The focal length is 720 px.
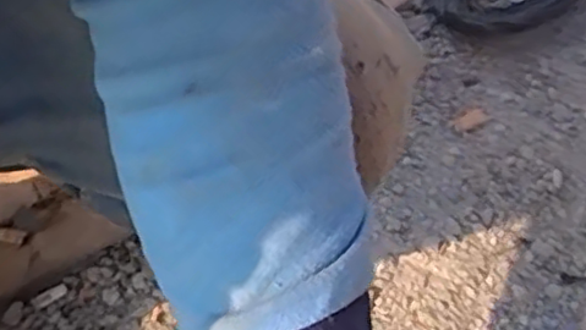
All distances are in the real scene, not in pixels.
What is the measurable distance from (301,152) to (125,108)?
6.2cm

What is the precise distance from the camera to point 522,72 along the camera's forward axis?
572mm

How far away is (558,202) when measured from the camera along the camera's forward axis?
53.6cm

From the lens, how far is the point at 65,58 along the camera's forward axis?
304mm

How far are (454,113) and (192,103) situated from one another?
37.3 centimetres

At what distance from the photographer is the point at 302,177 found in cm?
23.8

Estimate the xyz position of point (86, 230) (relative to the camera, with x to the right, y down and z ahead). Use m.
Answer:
(-0.156, 0.048, 0.586)

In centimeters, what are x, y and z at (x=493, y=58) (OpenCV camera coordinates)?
(16.6, -8.8, 57.8)

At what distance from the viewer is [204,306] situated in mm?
242

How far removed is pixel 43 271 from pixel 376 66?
36.3 centimetres

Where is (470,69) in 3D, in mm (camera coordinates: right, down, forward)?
(147, -79, 581)

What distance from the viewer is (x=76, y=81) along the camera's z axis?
11.95 inches

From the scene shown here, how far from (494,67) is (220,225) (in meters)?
0.402

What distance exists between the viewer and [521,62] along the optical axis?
57.4 centimetres

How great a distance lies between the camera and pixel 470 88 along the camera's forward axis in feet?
1.890

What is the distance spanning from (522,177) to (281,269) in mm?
360

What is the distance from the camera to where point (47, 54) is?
0.306 metres

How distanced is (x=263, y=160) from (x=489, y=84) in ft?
1.275
